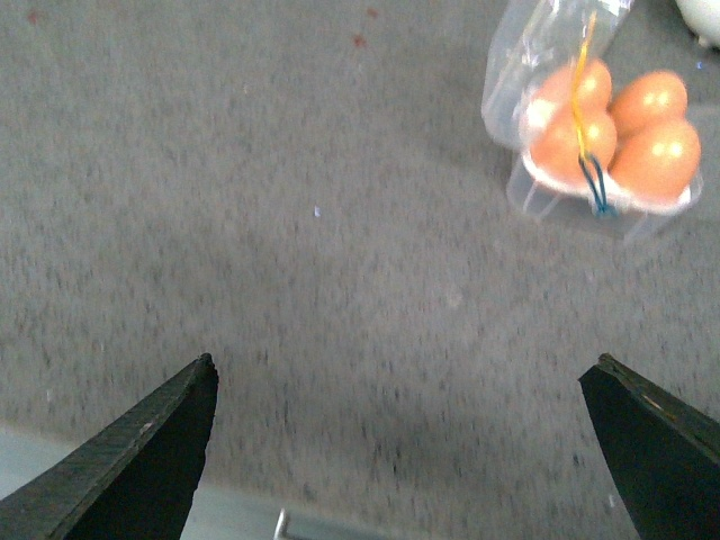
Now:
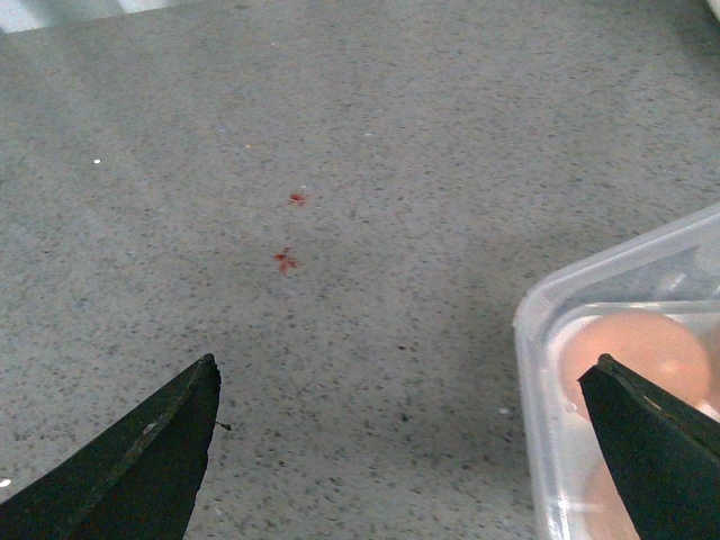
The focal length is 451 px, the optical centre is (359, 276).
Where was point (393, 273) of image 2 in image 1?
[432, 64]
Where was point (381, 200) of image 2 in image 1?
[431, 28]
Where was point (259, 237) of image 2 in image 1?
[341, 25]
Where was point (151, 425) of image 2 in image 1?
on the gripper
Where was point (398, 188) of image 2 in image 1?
[444, 25]
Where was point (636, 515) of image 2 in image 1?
on the gripper
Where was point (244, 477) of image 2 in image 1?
[318, 130]
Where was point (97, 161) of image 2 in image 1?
out of view
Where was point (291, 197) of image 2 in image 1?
[367, 10]
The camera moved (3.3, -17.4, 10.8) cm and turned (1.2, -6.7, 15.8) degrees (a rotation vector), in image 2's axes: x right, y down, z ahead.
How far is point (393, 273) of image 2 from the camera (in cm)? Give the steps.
Match in image 1: (432, 64)
Lens distortion: small
Without the rotation = (432, 64) rotated by (-1.2, 6.7, -15.8) degrees = (425, 52)
Shift in y = 52 − 273 = -221 px
Pixels from centre = 52 − 276 = -224 px
Depth = (focal length × move down − pixels from centre × move ahead) / shift = (451 × (-17.4) − (-224) × 10.8) / (-221) = (-7847.4 − (-2419.2)) / (-221) = -5428.2 / (-221) = 24.6 cm
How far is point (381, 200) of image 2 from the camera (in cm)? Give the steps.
Match in image 1: (431, 28)
Lens distortion: small
Without the rotation = (431, 28) rotated by (-1.2, 6.7, -15.8) degrees = (414, 19)
Shift in y = 19 − 200 = -181 px
Pixels from centre = 19 − 276 = -257 px
Depth = (focal length × move down − pixels from centre × move ahead) / shift = (451 × (-17.4) − (-257) × 10.8) / (-181) = (-7847.4 − (-2775.6)) / (-181) = -5071.8 / (-181) = 28.0 cm
